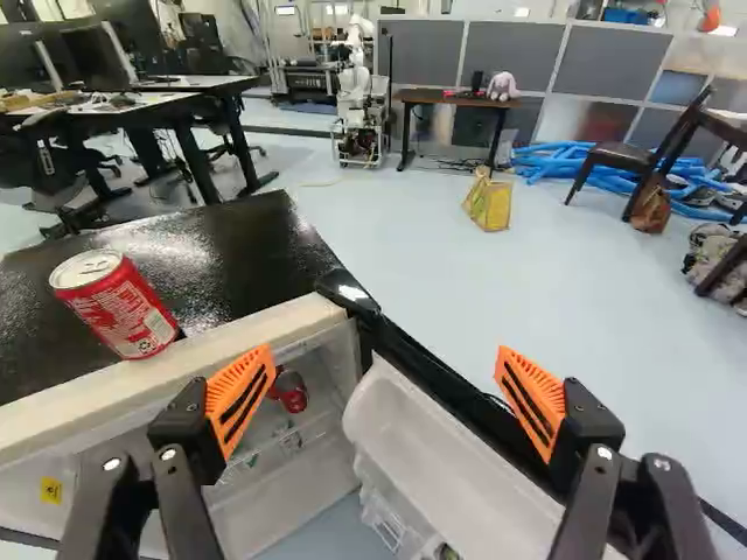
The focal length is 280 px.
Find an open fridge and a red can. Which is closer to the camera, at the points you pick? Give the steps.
Open fridge: pixel (209, 251), depth ≈ 43.2 cm
Red can: pixel (118, 306), depth ≈ 24.1 cm
Comparison: 24.1 < 43.2
Closer to the camera: red can
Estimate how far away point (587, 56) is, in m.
2.447
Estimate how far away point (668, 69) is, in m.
2.359
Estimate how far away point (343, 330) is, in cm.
36.0
